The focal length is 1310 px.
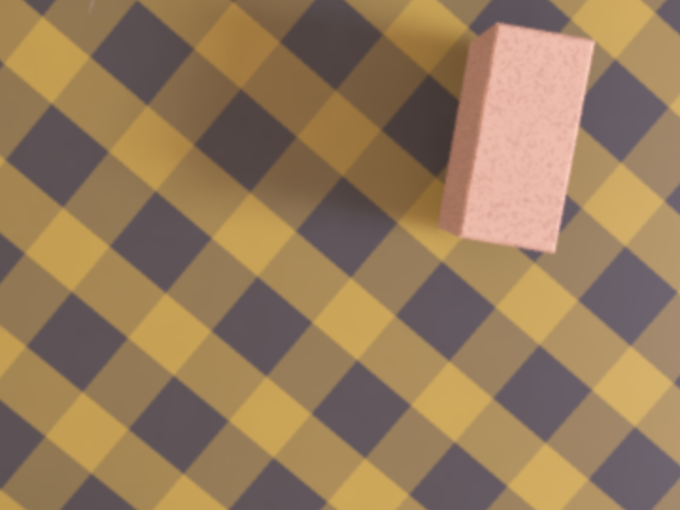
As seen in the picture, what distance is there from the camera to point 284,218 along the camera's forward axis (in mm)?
458

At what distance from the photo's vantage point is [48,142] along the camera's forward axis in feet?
1.491

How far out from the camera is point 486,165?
394mm

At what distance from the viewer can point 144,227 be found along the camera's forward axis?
0.457m

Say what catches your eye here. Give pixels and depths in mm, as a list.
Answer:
- box (514, 136): 394 mm

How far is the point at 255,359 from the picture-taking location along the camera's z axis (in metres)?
0.462

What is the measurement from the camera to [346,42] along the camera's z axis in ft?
1.493

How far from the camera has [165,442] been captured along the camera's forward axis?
1.518 feet
